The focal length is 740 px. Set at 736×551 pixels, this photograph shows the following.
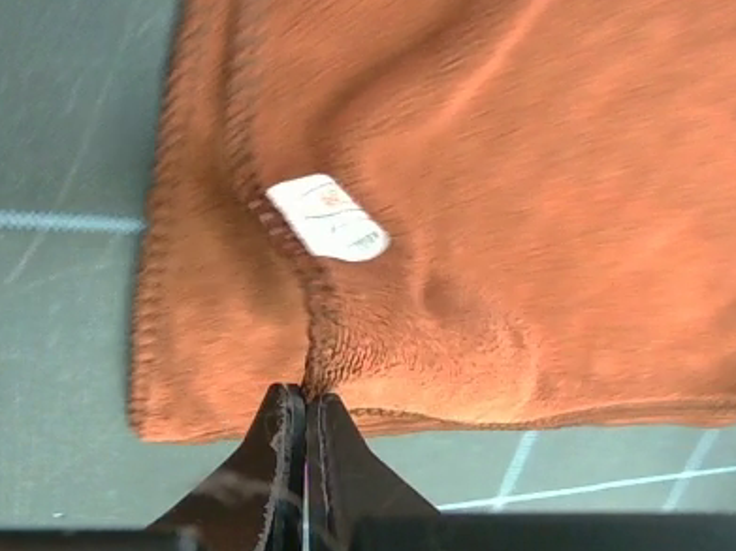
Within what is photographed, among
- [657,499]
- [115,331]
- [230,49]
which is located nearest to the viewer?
[230,49]

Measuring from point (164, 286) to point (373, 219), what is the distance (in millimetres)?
55

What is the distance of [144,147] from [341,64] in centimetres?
5.0

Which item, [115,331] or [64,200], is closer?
[64,200]

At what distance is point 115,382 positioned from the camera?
19.2 centimetres

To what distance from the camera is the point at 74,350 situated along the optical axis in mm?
183

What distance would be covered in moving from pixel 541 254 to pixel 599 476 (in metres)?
0.136

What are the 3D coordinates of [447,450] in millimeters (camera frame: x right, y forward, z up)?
(28, 265, -63)

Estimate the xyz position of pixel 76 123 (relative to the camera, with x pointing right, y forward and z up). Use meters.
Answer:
(-0.063, 0.158, 0.033)

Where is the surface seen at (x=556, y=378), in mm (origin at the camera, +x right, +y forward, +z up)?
(64, 256, -36)

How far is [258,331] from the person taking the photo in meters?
0.199

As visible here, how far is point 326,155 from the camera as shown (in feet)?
0.598

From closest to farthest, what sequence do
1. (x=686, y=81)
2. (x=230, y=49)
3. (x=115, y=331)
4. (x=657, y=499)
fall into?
(x=230, y=49) < (x=115, y=331) < (x=686, y=81) < (x=657, y=499)

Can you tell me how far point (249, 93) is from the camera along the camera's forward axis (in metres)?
0.169

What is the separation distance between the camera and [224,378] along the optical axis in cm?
20.1

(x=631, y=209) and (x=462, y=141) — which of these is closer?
(x=462, y=141)

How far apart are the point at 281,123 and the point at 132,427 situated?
0.094m

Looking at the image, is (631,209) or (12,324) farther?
(631,209)

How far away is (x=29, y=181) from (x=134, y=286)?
37mm

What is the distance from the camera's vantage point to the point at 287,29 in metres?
0.167

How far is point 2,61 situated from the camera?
0.147 metres

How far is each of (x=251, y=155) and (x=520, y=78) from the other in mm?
73

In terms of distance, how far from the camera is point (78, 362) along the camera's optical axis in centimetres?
18.5
